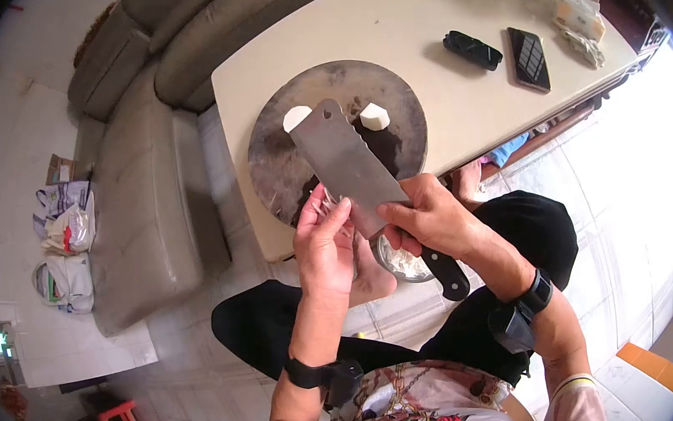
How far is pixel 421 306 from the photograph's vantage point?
0.779 m

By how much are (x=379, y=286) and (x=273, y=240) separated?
317 mm

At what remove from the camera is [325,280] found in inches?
10.33

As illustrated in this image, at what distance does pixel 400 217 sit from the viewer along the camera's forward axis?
24.3cm

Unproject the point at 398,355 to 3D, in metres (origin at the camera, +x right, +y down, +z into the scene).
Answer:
(0.122, 0.281, 0.433)

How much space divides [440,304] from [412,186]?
67.2 centimetres

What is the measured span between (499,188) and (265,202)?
2.490ft

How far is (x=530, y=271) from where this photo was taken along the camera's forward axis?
20.1 centimetres

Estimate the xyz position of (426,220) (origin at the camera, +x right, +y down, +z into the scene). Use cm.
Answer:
(8.1, 0.8, 22.0)

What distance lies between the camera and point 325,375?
26.3 cm

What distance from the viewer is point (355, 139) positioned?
0.900 ft

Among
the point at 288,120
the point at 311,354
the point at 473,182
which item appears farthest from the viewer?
the point at 473,182

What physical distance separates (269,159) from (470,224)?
0.341m

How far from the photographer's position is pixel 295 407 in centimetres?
25.6

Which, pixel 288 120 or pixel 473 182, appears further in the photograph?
pixel 473 182

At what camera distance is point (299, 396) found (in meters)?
0.260

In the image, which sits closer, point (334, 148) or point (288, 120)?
point (334, 148)

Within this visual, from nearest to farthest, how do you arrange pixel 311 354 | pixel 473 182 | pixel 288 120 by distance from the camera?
1. pixel 311 354
2. pixel 288 120
3. pixel 473 182

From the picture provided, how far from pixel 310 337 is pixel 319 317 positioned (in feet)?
0.091

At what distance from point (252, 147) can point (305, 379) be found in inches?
15.42

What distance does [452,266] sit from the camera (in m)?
0.243

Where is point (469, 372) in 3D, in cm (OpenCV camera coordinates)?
(20.8, 24.5, 29.7)

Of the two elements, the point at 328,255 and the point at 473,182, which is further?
the point at 473,182
